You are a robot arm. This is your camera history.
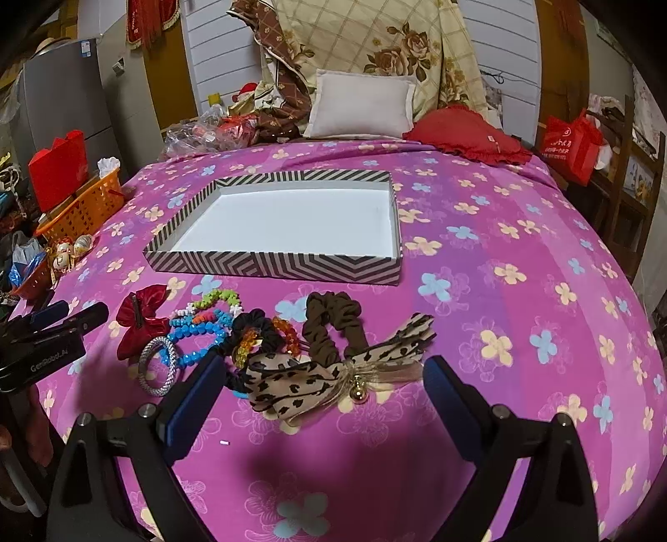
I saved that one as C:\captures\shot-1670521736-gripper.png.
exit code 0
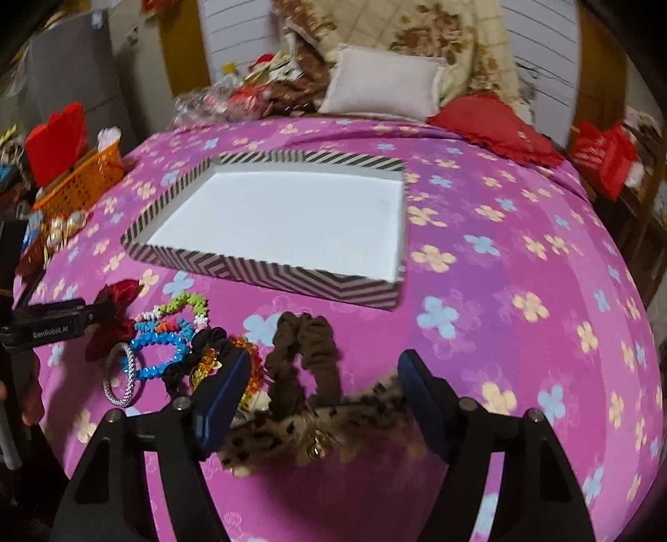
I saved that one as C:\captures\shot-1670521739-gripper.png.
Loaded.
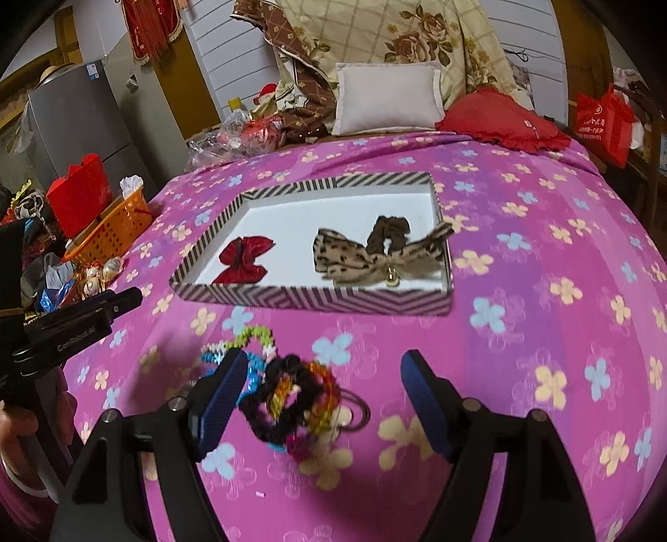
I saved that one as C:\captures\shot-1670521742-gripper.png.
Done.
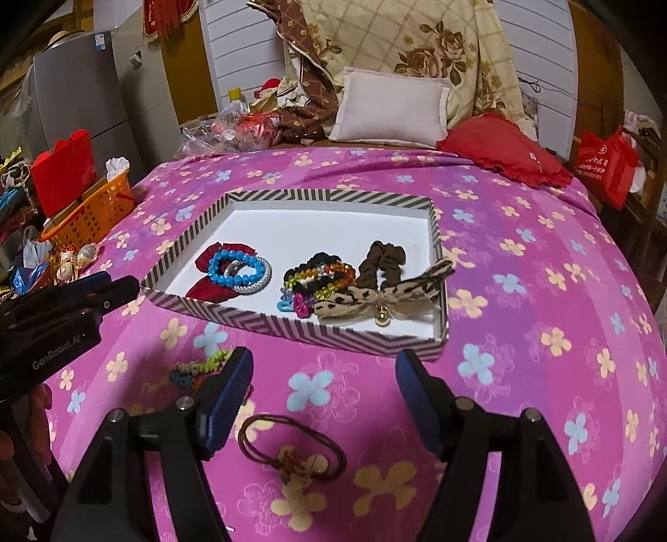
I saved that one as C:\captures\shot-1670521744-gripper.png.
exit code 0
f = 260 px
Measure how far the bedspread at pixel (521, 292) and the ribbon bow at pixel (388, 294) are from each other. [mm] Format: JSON {"estimate_mm": 167}
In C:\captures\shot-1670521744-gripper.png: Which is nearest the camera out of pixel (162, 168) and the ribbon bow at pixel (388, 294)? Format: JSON {"estimate": "ribbon bow at pixel (388, 294)"}
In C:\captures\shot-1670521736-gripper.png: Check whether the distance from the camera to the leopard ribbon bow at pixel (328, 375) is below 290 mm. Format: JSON {"estimate": true}
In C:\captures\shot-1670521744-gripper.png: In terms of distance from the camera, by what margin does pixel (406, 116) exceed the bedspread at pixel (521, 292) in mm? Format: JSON {"estimate_mm": 450}
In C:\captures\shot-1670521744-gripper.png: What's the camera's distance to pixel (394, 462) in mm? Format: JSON {"estimate_mm": 139}
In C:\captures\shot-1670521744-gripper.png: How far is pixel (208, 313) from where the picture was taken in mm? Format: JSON {"estimate_mm": 229}
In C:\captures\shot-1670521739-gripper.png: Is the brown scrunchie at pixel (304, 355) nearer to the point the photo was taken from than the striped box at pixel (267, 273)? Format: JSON {"estimate": true}
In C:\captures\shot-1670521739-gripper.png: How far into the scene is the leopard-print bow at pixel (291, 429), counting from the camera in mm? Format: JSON {"estimate_mm": 128}
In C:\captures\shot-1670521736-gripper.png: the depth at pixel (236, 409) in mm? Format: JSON {"estimate_mm": 171}
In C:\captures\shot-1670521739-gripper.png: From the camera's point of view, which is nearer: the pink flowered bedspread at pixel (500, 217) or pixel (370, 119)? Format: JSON {"estimate": "pink flowered bedspread at pixel (500, 217)"}
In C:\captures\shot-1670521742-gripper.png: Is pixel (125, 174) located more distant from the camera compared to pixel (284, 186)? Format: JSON {"estimate": true}
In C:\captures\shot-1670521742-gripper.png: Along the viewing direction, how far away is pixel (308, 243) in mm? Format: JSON {"estimate_mm": 319}
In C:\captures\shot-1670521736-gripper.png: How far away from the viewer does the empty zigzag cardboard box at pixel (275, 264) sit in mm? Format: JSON {"estimate_mm": 251}
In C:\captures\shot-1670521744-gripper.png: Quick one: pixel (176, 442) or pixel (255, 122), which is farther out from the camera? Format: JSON {"estimate": "pixel (255, 122)"}
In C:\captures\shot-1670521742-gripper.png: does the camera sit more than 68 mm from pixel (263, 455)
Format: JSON {"estimate": true}
